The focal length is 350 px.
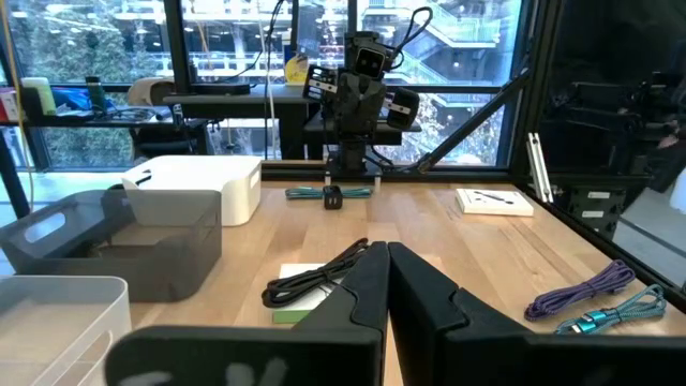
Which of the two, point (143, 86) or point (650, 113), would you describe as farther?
point (143, 86)

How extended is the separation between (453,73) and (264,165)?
3.048 metres

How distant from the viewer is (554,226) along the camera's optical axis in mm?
558

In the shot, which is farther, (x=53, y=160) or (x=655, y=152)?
(x=53, y=160)

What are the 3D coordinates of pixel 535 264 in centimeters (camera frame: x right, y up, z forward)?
(24.7, -8.8, 45.1)

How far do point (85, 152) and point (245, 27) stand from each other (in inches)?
76.31

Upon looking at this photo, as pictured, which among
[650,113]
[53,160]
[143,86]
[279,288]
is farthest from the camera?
[53,160]

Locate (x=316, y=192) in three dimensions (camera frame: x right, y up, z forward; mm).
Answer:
(-57, 9, 670)

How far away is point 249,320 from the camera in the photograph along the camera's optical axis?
0.348m

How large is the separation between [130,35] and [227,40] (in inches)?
34.20

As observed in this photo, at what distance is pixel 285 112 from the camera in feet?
3.385

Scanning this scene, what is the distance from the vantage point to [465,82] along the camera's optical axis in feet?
11.084

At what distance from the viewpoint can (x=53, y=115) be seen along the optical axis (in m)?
1.832

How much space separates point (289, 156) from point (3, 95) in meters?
1.991

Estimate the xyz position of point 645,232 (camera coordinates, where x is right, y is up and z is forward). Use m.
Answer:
(2.249, -0.264, 2.578)

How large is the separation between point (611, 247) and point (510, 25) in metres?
3.405

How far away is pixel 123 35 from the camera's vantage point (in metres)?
2.859

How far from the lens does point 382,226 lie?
1.818 feet

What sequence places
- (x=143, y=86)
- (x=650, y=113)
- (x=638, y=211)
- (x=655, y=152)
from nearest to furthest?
(x=650, y=113), (x=655, y=152), (x=143, y=86), (x=638, y=211)

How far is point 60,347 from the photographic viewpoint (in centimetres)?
31.2

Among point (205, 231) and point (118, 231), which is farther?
point (118, 231)

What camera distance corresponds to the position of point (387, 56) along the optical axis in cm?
56.7

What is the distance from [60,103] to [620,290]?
8.927 feet
